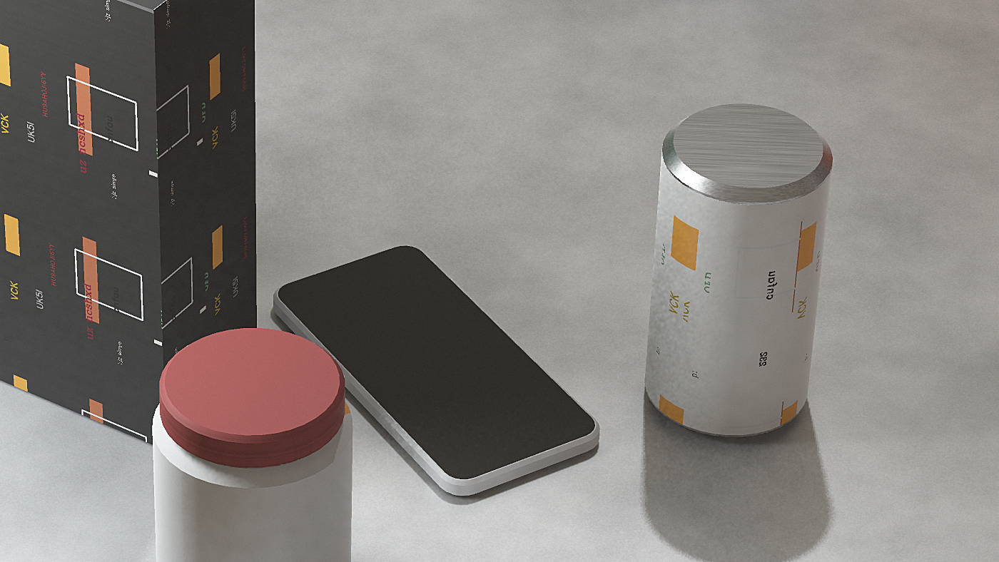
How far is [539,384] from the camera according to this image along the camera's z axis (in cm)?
144.4

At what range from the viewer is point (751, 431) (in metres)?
1.428

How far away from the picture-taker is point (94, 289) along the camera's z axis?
4.552ft

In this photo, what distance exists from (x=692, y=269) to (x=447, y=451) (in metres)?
0.121

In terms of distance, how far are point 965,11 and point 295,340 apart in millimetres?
517

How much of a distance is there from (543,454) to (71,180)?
0.214 metres

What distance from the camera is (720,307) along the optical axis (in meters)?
1.391

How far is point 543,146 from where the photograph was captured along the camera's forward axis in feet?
5.237

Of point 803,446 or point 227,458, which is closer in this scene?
point 227,458

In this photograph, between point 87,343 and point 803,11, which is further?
point 803,11

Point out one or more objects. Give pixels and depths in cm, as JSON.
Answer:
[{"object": "can", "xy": [736, 269], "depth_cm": 137.9}]

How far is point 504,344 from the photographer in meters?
1.465

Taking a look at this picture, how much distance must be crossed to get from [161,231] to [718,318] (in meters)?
0.219

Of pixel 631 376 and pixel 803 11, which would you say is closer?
pixel 631 376

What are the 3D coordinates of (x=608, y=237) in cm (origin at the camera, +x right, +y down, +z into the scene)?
(4.7, -1.9, 154.2)

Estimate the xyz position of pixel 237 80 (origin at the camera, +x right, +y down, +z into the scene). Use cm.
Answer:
(-10.0, -7.6, 136.4)

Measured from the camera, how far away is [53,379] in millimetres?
1429

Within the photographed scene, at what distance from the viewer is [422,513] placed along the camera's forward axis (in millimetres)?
1389
